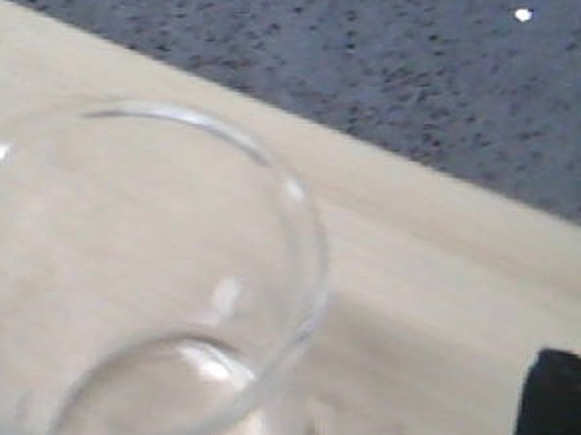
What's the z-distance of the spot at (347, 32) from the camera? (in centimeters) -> 24.2 cm
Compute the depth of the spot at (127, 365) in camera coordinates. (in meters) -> 0.167 m
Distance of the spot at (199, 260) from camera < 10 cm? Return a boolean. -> false
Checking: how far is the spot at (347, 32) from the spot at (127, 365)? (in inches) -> 4.4 in
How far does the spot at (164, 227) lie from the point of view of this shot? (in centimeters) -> 18.4 cm
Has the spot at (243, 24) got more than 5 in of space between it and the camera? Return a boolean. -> true
